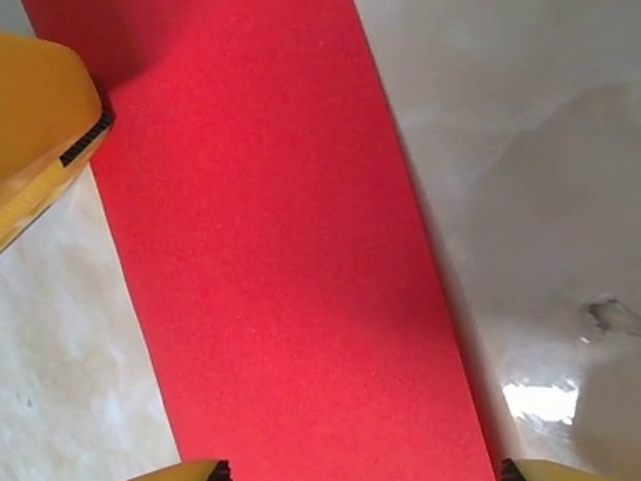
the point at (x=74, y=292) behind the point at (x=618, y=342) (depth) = 11.4 centimeters
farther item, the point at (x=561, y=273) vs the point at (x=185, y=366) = The point at (x=185, y=366)
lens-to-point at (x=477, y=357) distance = 10.4 centimeters
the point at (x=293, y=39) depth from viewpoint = 11.2 centimeters
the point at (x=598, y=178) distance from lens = 8.3 centimeters
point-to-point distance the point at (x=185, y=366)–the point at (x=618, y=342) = 11.0 centimeters
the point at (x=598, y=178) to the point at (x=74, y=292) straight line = 16.2 centimeters
